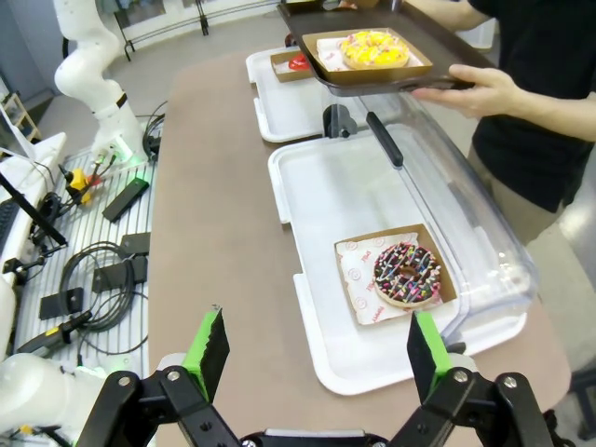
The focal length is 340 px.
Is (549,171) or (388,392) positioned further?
(549,171)

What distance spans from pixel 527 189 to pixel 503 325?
302mm

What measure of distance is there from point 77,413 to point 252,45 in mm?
3355

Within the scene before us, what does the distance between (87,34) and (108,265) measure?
0.592 meters

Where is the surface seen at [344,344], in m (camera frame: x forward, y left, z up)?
(0.423, -0.060, -0.148)

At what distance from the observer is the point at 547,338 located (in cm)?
38.1

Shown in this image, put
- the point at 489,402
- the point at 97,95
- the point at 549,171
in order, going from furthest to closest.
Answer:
the point at 97,95 → the point at 549,171 → the point at 489,402

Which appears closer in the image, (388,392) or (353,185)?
(388,392)

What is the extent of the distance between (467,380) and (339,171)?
537 millimetres

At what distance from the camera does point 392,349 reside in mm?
408

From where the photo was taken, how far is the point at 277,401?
1.299 ft

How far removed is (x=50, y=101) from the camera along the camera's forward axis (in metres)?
3.312

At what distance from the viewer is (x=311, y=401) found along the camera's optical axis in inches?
15.41

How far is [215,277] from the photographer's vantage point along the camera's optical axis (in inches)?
20.30

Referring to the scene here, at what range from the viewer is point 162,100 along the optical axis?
256.8 cm

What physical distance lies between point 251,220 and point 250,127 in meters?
0.268

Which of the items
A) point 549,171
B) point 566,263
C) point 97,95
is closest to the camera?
point 549,171

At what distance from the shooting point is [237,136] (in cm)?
72.0

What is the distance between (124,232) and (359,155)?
0.608 metres

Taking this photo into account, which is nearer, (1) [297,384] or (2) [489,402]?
(2) [489,402]

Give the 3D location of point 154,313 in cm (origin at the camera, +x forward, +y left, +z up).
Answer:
(48.9, 22.7, -13.0)

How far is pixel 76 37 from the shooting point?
0.618 metres

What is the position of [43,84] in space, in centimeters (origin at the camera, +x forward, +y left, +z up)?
(328.7, 341.7, 196.0)
